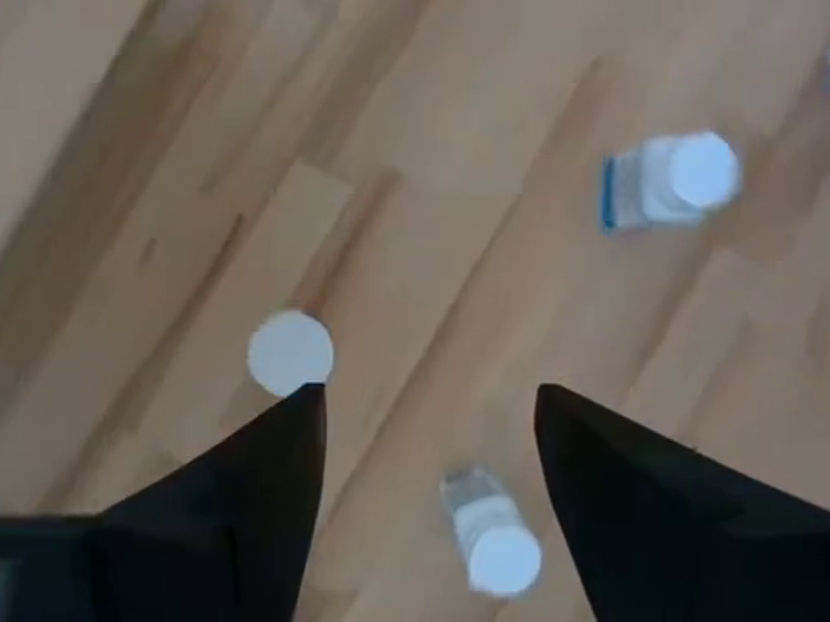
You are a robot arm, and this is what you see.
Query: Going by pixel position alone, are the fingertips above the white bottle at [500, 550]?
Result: Yes.
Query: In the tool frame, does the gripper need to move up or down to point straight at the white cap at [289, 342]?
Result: For pointing at the white cap at [289, 342], the required vertical shift in gripper coordinates is down.
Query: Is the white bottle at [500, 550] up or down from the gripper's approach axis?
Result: For pointing at the white bottle at [500, 550], the required vertical shift in gripper coordinates is down.
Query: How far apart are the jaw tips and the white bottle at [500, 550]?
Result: The gap from the gripper tips to the white bottle at [500, 550] is around 0.220m.
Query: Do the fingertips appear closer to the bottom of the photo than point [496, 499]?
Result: No.
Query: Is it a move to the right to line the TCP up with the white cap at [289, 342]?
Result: no
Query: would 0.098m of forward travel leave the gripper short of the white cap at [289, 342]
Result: yes
